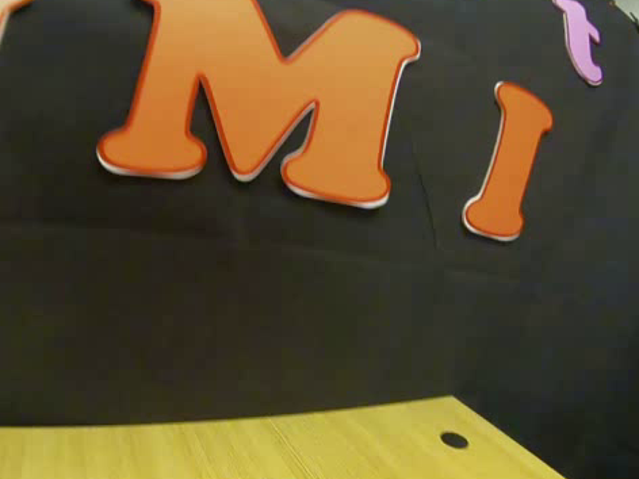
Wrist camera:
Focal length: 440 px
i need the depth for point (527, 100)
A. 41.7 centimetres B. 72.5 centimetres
B. 72.5 centimetres
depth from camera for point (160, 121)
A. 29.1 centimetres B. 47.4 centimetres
B. 47.4 centimetres
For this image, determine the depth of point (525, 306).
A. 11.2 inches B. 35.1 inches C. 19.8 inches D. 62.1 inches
B. 35.1 inches
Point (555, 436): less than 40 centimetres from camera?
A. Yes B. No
B. No
